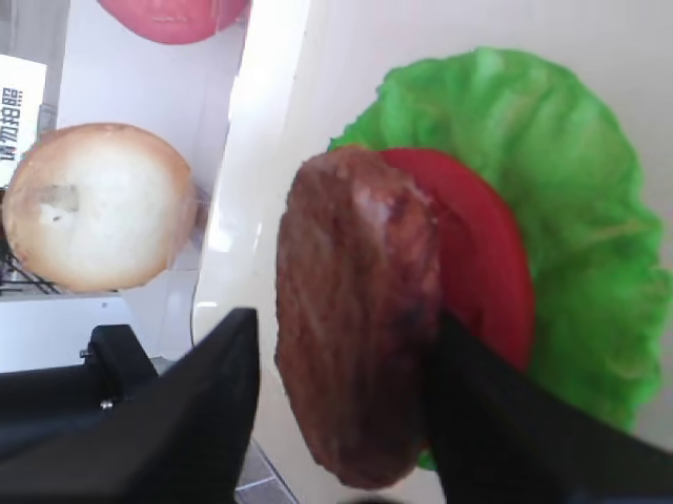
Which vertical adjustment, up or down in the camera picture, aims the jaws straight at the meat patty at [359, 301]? Up.
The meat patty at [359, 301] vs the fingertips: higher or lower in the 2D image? Higher.
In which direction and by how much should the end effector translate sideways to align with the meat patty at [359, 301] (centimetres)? 0.4 cm to the right.
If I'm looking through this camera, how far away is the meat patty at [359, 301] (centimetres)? 10.3 cm.
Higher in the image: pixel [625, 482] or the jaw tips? The jaw tips.
